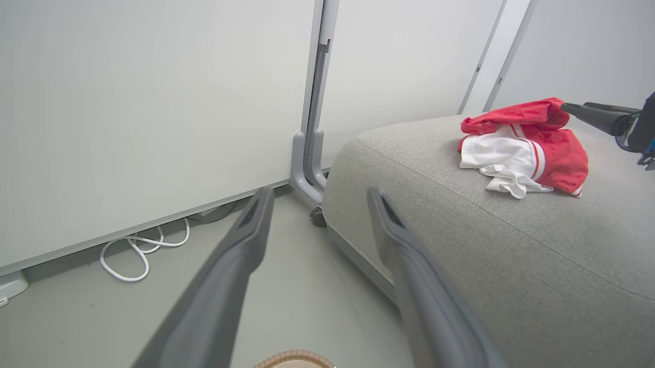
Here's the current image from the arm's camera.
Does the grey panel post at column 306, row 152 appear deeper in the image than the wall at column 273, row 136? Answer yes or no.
Yes
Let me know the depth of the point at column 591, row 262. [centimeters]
27.7 centimeters
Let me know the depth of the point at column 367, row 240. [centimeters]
50.9 centimeters
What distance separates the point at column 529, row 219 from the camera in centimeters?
32.7 centimeters
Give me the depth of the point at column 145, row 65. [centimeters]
43.3 centimeters
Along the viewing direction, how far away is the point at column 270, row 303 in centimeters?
53.3 centimeters
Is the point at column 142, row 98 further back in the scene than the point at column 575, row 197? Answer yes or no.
Yes
